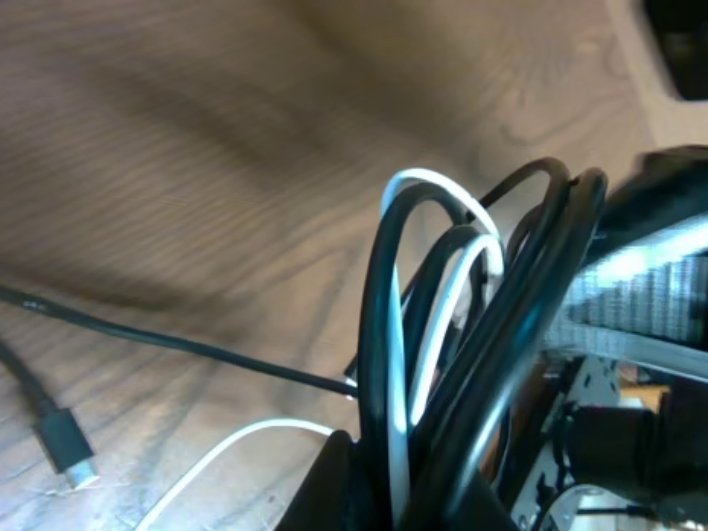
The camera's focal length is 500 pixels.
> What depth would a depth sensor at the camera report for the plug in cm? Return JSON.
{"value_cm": 18.9}
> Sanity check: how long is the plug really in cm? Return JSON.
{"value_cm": 3.3}
